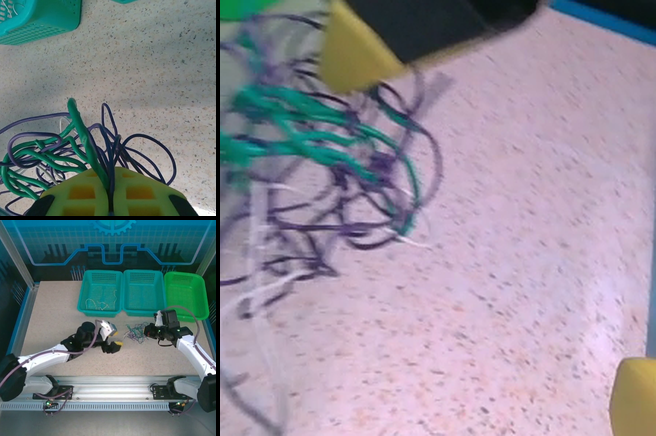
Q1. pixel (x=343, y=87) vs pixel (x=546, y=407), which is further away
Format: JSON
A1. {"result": "pixel (x=546, y=407)"}

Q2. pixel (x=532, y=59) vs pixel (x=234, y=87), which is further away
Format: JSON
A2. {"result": "pixel (x=532, y=59)"}

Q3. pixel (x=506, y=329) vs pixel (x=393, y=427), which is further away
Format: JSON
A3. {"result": "pixel (x=506, y=329)"}

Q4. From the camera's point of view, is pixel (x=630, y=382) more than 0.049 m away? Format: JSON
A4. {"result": true}

